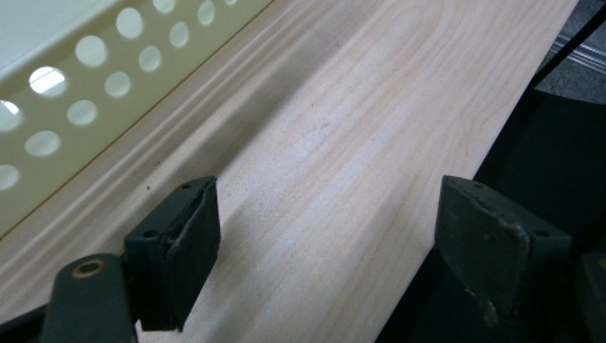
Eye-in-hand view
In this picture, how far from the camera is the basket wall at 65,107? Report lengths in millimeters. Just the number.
97

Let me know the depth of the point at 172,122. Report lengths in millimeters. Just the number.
129

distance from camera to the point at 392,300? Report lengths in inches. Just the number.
4.0

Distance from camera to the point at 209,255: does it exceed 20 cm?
No

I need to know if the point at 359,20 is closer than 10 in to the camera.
Yes

